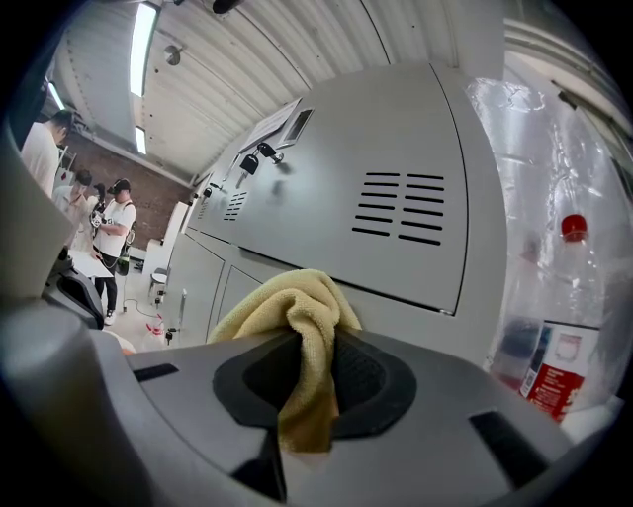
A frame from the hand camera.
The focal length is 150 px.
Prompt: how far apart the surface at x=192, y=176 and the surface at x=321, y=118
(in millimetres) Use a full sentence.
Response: The Euclidean distance from the surface at x=192, y=176 to the surface at x=321, y=118 measures 5489 millimetres.

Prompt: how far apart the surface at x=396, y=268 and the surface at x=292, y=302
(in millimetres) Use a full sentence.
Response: The Euclidean distance from the surface at x=396, y=268 to the surface at x=292, y=302 measures 75 millimetres.

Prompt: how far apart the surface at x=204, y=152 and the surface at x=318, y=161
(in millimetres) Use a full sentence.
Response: The Euclidean distance from the surface at x=204, y=152 to the surface at x=318, y=161 measures 3768 millimetres.

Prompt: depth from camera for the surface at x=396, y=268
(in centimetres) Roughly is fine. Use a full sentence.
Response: The camera sees the surface at x=396, y=268 at a depth of 10 centimetres.

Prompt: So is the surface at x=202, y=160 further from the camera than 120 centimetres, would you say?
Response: Yes

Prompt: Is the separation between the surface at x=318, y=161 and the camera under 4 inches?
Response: No

